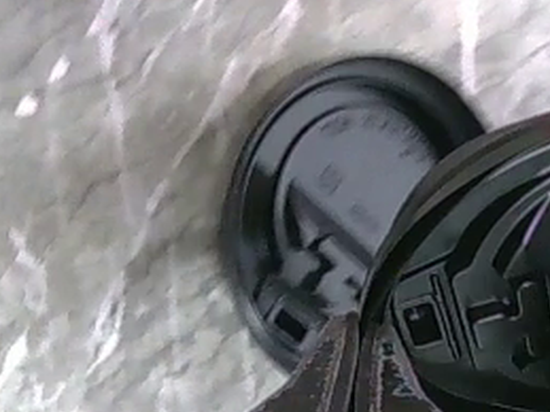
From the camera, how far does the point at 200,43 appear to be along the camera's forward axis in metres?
0.210

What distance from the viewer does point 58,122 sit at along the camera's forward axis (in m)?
0.198

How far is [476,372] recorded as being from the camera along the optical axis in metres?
0.149

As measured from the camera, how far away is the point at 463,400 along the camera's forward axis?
0.489ft

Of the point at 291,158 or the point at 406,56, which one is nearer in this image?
the point at 291,158

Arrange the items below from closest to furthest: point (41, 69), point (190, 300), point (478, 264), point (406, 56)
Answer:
point (478, 264) < point (41, 69) < point (190, 300) < point (406, 56)

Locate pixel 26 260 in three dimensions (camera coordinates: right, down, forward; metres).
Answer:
(-0.055, 0.012, 0.198)

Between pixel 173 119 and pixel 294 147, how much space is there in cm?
3.1

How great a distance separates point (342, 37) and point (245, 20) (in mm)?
29

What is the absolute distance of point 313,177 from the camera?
0.219 meters

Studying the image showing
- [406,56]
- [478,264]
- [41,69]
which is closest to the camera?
[478,264]

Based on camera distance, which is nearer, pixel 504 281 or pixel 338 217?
pixel 504 281

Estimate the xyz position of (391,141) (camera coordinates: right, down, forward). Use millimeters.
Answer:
(32, -18, 226)

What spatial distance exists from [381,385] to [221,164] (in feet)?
0.387

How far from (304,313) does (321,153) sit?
0.138 feet

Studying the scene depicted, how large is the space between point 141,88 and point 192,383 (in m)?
0.075

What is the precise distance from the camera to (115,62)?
20.2cm

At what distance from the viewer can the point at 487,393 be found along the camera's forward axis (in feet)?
0.491

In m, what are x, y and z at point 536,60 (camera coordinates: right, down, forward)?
(0.083, -0.047, 0.258)

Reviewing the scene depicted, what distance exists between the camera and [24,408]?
0.658ft

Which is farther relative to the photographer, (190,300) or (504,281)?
(190,300)

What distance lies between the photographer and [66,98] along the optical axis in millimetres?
198
